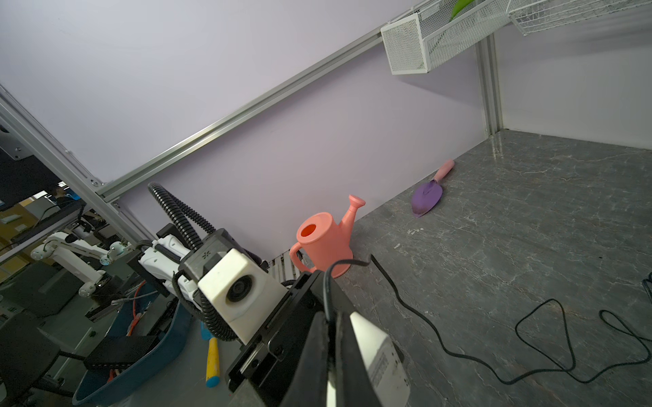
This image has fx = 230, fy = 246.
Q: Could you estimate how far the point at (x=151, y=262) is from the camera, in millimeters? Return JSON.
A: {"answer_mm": 371}
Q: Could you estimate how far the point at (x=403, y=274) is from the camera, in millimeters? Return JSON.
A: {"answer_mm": 463}
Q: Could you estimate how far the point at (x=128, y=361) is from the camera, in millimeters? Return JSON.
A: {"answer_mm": 558}
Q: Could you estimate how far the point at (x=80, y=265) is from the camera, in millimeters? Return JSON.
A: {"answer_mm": 920}
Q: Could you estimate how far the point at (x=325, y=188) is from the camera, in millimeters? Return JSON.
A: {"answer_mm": 663}
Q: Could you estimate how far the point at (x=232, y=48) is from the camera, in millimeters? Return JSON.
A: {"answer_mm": 497}
